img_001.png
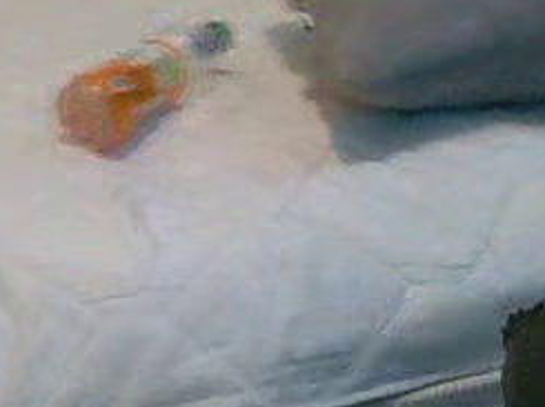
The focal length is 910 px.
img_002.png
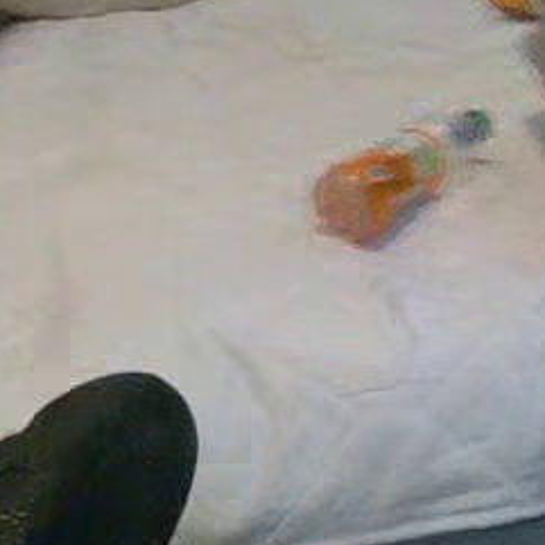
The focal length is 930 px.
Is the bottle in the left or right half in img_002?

right

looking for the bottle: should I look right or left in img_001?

left

